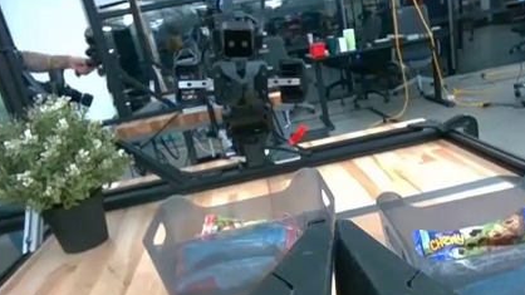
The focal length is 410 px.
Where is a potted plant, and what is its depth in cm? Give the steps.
Pixel: (47, 157)
Opposite edges: (30, 206), (81, 108)
Apparent size = √((81 - 30)² + (206 - 108)²) = 110 px
Physical size ≈ 14.4 cm
Distance from the camera = focal length × physical size / apparent size = 410 × 14.4 / 110 = 53.7 cm
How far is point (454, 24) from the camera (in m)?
4.947
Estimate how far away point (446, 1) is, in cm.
476.6
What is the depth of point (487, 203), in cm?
41.7
